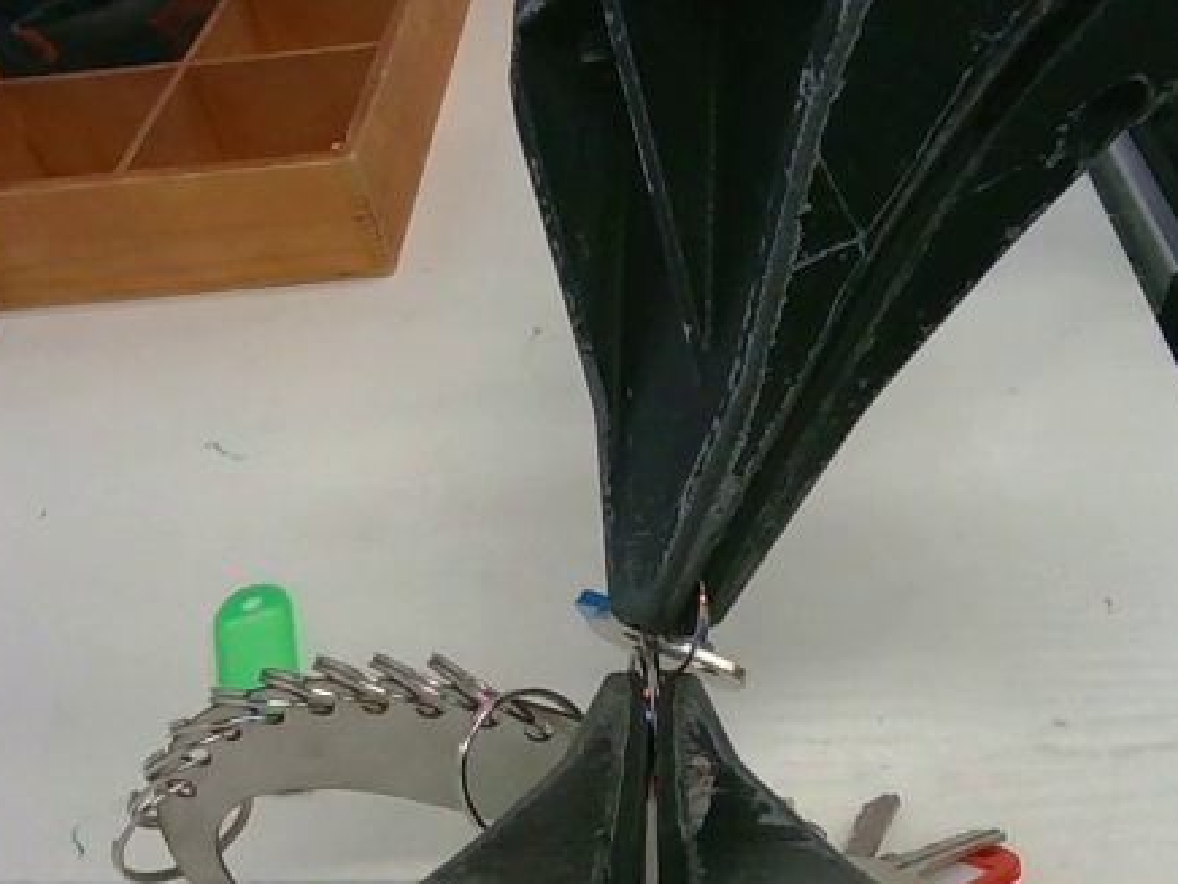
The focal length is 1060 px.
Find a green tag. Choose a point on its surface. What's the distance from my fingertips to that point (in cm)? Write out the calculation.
Where the fingertips would meet: pixel (653, 694), depth ≈ 14.9 cm
Green tag: pixel (255, 620), depth ≈ 29.2 cm
Forward = object depth - fingertip depth = 29.2 - 14.9 = 14.3 cm
Right of the fingertips ≈ -11.3 cm
Down from the fingertips ≈ -0.2 cm
Distance = √(forward² + right² + down²) = √(14.3² + (-11.3)² + (-0.2)²) = 18.2 cm
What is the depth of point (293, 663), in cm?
28.3
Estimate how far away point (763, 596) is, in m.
0.28
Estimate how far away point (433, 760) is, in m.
0.15
